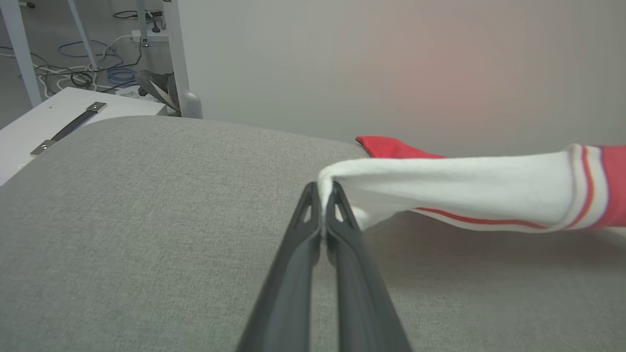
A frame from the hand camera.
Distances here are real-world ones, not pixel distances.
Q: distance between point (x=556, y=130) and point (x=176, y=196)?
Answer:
72.8 centimeters
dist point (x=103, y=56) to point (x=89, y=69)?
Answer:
14.2 centimeters
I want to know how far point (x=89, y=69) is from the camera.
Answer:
98.3 centimeters
